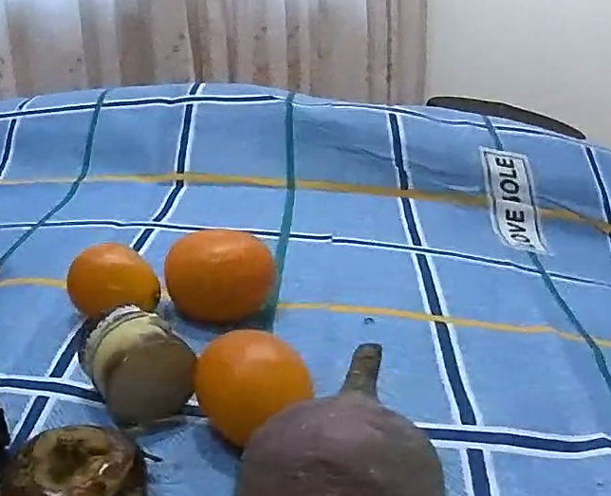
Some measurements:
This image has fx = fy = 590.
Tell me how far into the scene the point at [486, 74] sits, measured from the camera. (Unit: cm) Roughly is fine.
It's about 242 centimeters away.
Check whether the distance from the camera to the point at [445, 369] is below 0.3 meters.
yes
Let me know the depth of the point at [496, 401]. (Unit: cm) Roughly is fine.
Somewhere near 21 centimeters.
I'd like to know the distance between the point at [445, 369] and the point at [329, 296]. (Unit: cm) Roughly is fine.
It's about 7 centimeters.
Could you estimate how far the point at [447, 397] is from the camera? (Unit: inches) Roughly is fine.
It's roughly 8 inches from the lens.
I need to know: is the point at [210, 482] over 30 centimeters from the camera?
no
